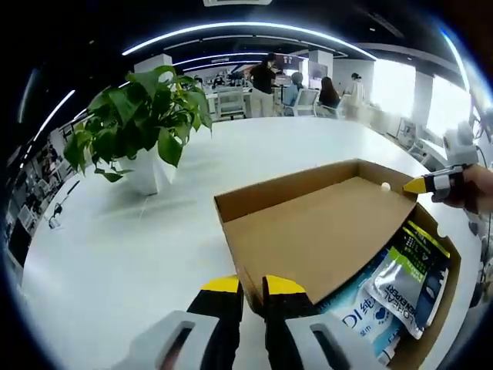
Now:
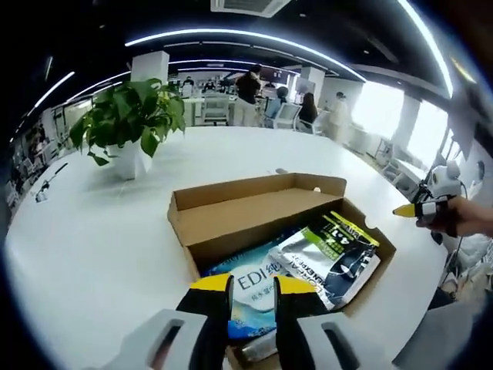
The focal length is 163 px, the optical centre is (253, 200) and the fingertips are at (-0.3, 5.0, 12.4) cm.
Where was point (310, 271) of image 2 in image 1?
[404, 302]
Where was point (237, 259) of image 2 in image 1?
[329, 304]
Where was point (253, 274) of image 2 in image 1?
[348, 317]
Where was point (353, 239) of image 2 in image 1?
[430, 252]
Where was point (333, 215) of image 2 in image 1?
[411, 225]
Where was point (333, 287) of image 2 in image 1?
[421, 314]
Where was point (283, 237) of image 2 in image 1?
[373, 263]
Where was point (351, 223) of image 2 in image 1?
[426, 233]
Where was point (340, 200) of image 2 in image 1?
[415, 206]
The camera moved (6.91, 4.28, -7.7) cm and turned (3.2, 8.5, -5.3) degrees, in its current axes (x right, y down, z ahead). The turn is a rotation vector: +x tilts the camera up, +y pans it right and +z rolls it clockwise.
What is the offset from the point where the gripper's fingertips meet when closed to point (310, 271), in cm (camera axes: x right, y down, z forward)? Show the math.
In image 1: (404, 302)
Lens distortion: too large to triangulate
Depth by eye ≈ 18.4 cm
Right of the camera ≈ 7.3 cm
Down from the camera ≈ 9.1 cm
Offset = (right, down, depth) - fingertips = (7.3, 9.1, 18.4) - (-0.3, 5.0, 12.4) = (7.6, 4.1, 6.0) cm
If I closed now, would that point be between the fingertips? no
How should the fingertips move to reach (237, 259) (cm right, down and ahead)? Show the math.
In image 1: (329, 304)
Lens distortion: too large to triangulate
Depth by eye ≈ 20.8 cm
Right of the camera ≈ -2.2 cm
Down from the camera ≈ 7.9 cm
Offset = (right, down, depth) - fingertips = (-2.2, 7.9, 20.8) - (-0.3, 5.0, 12.4) = (-1.9, 2.9, 8.4) cm
If I closed now, would that point be between the fingertips? no
